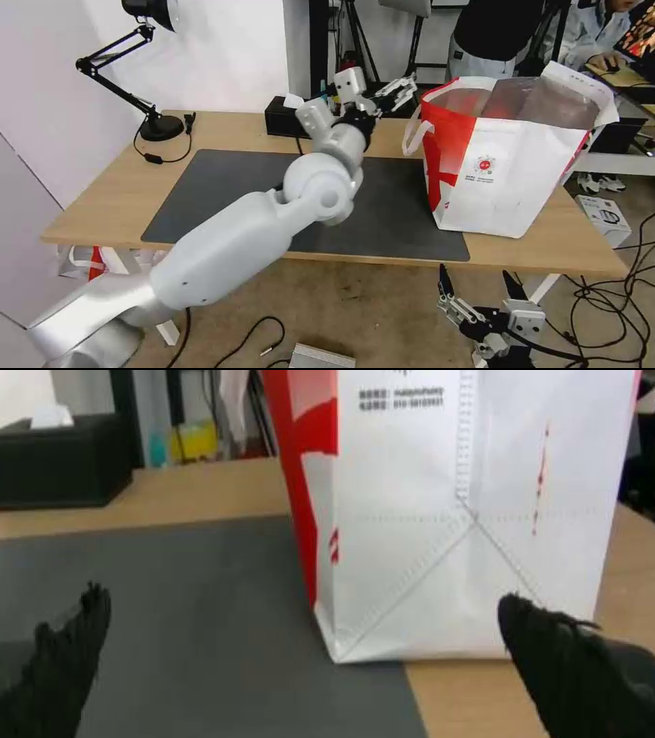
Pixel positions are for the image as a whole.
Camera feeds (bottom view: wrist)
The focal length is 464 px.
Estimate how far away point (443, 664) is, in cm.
40.2
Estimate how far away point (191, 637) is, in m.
0.459
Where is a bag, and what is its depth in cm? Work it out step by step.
Location: (454, 454)
Opposite edges: (282, 464), (622, 464)
Span in pixels = 622 - 282 = 340 px
True span ≈ 25.5 cm
Distance = focal length * true span / span in pixels = 464 * 25.5 / 340 = 34.8 cm
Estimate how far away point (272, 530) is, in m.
0.628
